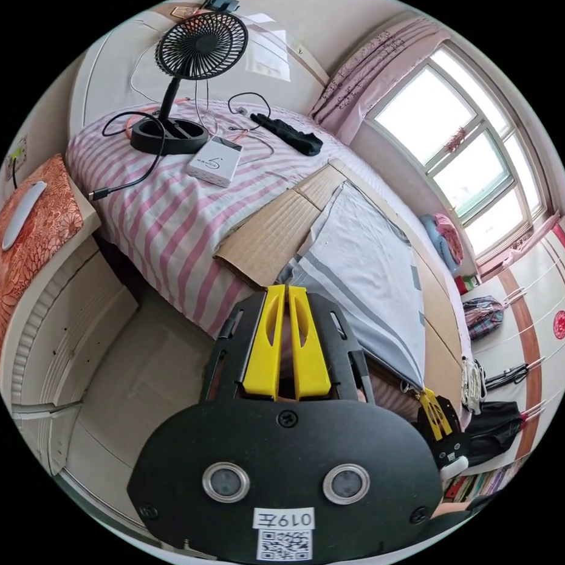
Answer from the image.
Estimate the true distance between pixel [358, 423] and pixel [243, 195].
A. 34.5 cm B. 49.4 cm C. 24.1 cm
A
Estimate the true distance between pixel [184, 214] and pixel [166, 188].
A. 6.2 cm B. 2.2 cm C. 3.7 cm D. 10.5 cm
A
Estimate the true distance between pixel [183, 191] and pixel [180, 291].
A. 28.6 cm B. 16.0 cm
B
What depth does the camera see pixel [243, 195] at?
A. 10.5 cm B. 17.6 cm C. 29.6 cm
C
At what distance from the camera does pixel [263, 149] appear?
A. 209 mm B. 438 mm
B
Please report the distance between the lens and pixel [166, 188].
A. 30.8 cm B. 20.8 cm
B
